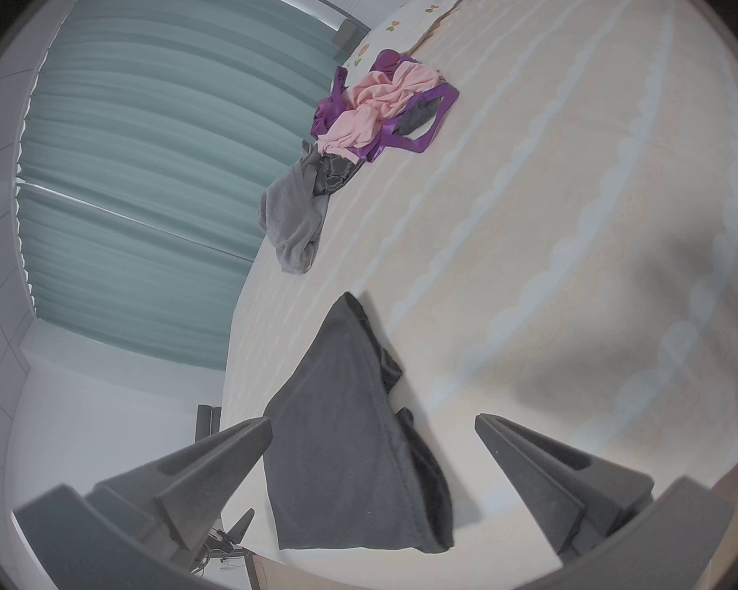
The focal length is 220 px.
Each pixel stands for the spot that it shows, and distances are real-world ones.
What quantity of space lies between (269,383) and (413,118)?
0.523 meters

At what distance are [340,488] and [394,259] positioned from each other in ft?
0.752

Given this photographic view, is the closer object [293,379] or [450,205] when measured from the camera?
[450,205]

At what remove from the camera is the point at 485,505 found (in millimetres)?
88

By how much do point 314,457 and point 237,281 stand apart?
1.895 meters

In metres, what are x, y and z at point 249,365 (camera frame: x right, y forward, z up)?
(-0.364, 0.613, -0.212)

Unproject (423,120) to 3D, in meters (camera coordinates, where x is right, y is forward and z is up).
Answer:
(0.072, 0.256, 0.235)

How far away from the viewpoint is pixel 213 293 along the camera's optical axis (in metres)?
1.735

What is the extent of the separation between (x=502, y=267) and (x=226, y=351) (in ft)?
8.938

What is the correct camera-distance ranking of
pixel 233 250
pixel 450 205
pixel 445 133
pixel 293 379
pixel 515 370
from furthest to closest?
pixel 233 250
pixel 293 379
pixel 445 133
pixel 450 205
pixel 515 370

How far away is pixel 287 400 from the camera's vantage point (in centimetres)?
29.8

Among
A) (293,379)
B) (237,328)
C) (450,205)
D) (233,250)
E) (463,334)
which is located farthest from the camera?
(233,250)

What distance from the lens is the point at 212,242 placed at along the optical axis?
58.19 inches

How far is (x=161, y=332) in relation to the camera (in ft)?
5.620

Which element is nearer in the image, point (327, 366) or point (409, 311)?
point (409, 311)

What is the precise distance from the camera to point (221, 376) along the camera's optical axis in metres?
2.314

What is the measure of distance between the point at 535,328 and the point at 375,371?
0.125 metres

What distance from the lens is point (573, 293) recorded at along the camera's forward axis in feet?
0.312

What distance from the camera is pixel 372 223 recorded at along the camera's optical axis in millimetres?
282

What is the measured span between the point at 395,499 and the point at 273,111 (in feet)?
5.647

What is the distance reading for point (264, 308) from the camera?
2.094 feet

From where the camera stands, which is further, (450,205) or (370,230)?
(370,230)

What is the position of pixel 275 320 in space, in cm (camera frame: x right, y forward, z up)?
(-22.0, 50.2, -5.9)
